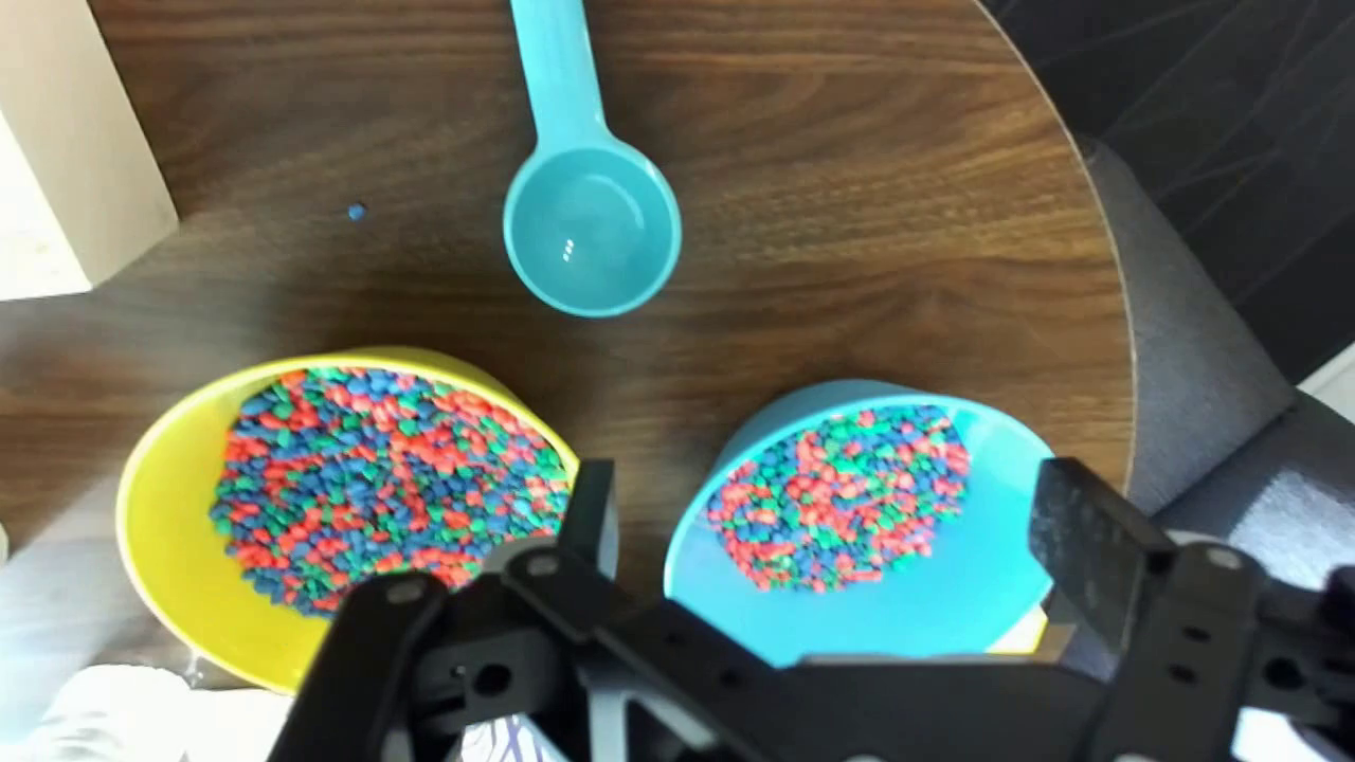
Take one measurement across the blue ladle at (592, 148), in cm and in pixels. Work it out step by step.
Actual size ≈ 9.1 cm
Edges: (592, 52), (592, 318)
Size in the image = 318 - 52 = 266 px
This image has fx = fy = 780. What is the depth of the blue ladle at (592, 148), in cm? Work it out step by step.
Distance from the camera = focal length * actual size / size in the image = 780 * 9.1 / 266 = 26.7 cm
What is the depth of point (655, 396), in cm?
34.8
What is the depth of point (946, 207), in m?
0.32
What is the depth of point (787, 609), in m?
0.39
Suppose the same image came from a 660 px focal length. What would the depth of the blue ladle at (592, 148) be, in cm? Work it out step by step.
Distance from the camera = focal length * actual size / size in the image = 660 * 9.1 / 266 = 22.6 cm
